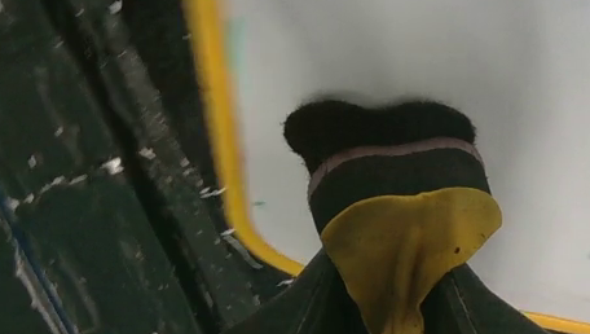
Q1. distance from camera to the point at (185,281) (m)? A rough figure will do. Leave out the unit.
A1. 0.12

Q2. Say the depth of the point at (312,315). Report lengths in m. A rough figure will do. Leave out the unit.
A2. 0.10

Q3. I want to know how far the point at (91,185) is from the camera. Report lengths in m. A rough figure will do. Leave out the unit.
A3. 0.25

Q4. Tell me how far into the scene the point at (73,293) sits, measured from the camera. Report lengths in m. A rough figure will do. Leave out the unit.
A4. 0.26

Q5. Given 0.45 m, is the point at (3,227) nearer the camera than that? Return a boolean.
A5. true

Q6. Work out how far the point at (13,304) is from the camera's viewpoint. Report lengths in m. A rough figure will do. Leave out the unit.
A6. 0.27

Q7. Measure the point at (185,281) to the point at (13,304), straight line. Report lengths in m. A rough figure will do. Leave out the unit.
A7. 0.19

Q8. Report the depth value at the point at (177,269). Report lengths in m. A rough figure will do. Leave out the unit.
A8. 0.24

